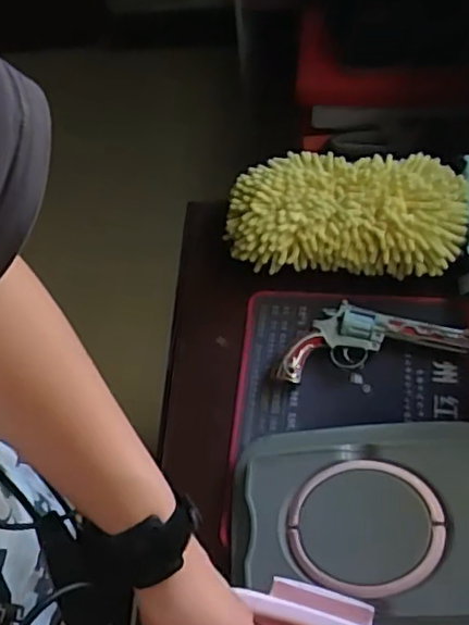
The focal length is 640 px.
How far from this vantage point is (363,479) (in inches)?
22.45

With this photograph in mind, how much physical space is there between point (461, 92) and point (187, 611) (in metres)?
1.018

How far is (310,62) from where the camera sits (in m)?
1.261

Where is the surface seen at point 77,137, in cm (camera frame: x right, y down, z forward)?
(-41.0, -45.7, 169.5)

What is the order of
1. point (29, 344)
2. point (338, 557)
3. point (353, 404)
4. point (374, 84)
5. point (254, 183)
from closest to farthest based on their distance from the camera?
point (29, 344), point (338, 557), point (353, 404), point (254, 183), point (374, 84)

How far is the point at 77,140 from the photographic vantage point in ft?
5.571

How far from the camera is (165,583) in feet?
1.177

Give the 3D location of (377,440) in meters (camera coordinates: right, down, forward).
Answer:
(0.130, 0.117, 0.582)

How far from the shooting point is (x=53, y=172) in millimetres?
1696

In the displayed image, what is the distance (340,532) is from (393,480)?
65 millimetres

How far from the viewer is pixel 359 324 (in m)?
0.685

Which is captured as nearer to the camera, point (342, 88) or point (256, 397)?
point (256, 397)

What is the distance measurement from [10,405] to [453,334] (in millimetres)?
486

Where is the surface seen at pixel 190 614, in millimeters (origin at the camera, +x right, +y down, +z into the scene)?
(-25, 173, 358)

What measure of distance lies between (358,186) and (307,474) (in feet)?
1.068

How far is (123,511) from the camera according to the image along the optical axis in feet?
1.167

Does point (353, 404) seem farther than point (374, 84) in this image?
No

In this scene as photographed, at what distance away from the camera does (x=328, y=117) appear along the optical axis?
49.49 inches

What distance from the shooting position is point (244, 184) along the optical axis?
2.479 ft

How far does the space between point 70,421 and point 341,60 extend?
106.1 cm

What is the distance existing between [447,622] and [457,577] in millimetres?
35

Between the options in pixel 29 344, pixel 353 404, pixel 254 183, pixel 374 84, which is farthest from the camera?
pixel 374 84

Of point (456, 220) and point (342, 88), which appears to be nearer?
point (456, 220)
